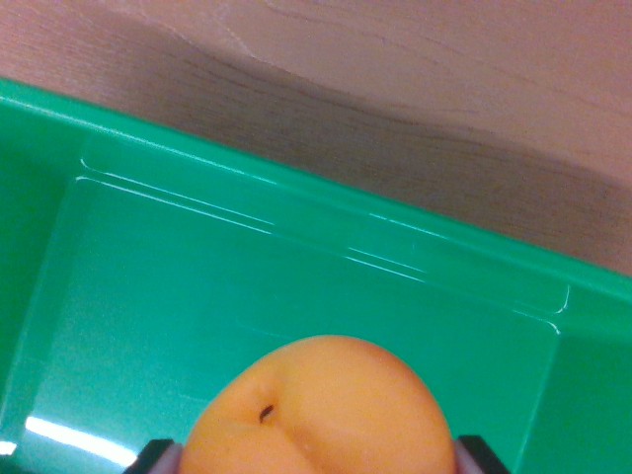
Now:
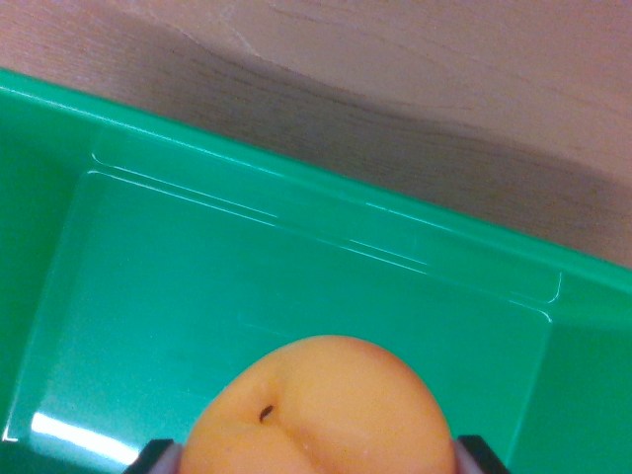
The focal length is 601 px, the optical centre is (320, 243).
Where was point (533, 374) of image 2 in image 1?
[540, 387]
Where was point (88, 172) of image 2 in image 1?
[77, 178]
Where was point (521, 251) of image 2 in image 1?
[530, 263]
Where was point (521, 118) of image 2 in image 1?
[527, 122]
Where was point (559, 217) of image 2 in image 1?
[566, 224]
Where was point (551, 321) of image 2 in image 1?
[559, 332]
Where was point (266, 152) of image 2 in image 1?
[260, 159]
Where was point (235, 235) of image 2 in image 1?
[230, 243]
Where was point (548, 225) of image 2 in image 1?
[555, 232]
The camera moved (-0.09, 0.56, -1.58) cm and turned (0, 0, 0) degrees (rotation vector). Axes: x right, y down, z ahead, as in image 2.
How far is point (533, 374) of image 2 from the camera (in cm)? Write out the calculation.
Match in image 1: (540, 387)
Lens distortion: small
Corrected for the turn = (540, 387) rotated by (0, 0, 0) degrees = (540, 387)
Parallax in y = 387 - 374 = 13 px
Pixels from centre = 387 - 243 = 144 px
Depth = (focal length · move down - pixels from centre · move ahead) / parallax = (601 · 0.56 - 144 · (-1.58)) / 13 = (336.56 - (-227.52)) / 13 = 564.08 / 13 = 43.4 cm
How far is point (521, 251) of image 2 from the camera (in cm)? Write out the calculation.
Match in image 1: (530, 263)
Lens distortion: small
Corrected for the turn = (530, 263) rotated by (0, 0, 0) degrees = (530, 263)
Parallax in y = 263 - 251 = 12 px
Pixels from centre = 263 - 243 = 20 px
Depth = (focal length · move down - pixels from centre · move ahead) / parallax = (601 · 0.56 - 20 · (-1.58)) / 12 = (336.56 - (-31.6)) / 12 = 368.16 / 12 = 30.7 cm
